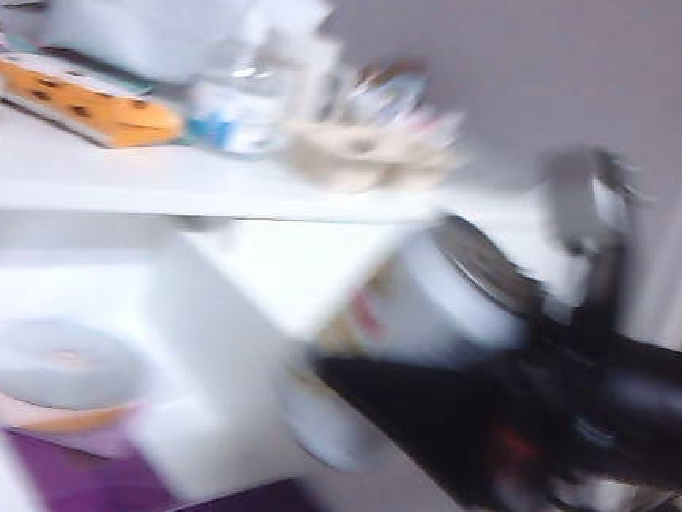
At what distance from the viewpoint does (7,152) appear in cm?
54.0

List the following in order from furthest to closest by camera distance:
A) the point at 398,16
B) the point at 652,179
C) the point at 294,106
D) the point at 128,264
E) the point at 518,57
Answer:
the point at 398,16 > the point at 518,57 > the point at 652,179 > the point at 294,106 > the point at 128,264

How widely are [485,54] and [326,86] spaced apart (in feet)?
1.339

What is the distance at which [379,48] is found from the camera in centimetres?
125.7

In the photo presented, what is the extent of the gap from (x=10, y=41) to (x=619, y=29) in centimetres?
71.2

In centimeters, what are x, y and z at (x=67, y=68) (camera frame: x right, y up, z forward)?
(-23.8, 16.3, 64.6)

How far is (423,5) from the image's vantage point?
1.190m

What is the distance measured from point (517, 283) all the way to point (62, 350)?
0.428 m

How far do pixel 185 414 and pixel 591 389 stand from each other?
1.244 feet

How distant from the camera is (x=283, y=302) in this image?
68.5 cm

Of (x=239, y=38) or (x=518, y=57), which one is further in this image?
(x=518, y=57)

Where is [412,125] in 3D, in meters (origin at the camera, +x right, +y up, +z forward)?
(0.094, 0.169, 0.936)

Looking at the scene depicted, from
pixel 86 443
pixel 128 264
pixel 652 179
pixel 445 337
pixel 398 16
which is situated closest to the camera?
pixel 445 337

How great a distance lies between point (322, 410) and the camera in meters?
0.295

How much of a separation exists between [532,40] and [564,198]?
33.69 inches

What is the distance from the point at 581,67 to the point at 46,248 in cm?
72.0

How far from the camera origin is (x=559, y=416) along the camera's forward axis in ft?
0.830

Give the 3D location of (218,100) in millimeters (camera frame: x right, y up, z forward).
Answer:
(-112, 143, 674)

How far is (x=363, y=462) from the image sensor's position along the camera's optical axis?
0.981 ft

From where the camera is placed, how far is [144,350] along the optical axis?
622mm

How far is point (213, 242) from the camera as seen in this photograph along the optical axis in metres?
0.607

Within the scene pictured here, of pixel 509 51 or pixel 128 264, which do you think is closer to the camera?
pixel 128 264

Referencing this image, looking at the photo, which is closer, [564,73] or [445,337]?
[445,337]
